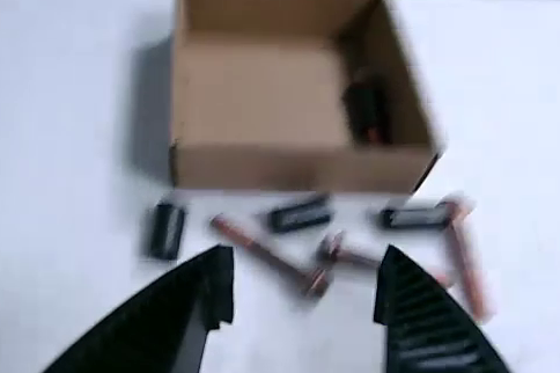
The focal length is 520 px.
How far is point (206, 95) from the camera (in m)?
0.38
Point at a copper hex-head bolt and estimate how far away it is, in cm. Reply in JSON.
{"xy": [312, 284], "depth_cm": 28.9}
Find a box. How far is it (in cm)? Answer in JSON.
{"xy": [262, 79], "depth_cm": 39.1}
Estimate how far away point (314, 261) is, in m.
0.30
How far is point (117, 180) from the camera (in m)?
0.32
